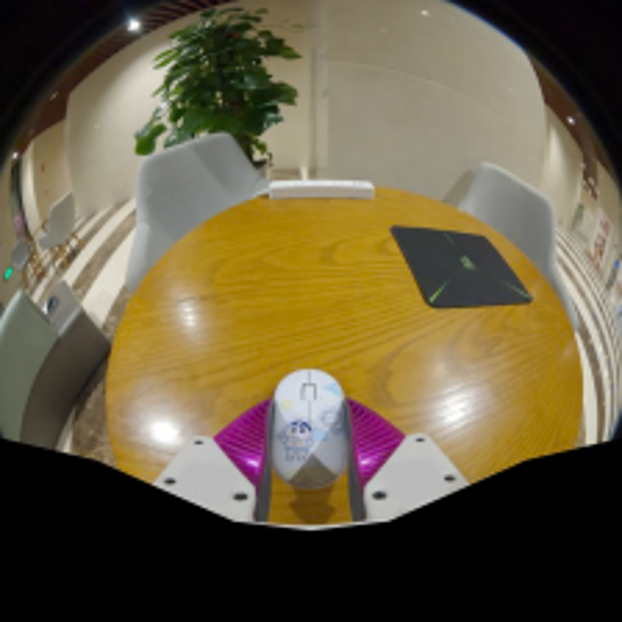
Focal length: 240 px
The spot at <401, 184> appears at a camera distance of 0.921m.
The spot at <140, 329> lies at roughly 0.266m from the camera.
From the lens, the spot at <309, 195> is about 0.496m away.
The depth of the spot at <342, 348> is 0.250m.
Of the two, the spot at <301, 143> and the spot at <306, 329>, the one nearest the camera is the spot at <306, 329>.
The estimated depth of the spot at <412, 298> from the camera is 0.295m.
Measured in 3D, the distance from the spot at <309, 195> to the spot at <342, 348> is 0.384m.
The segment joining the spot at <140, 329> and the spot at <301, 143> has a length of 3.459m.
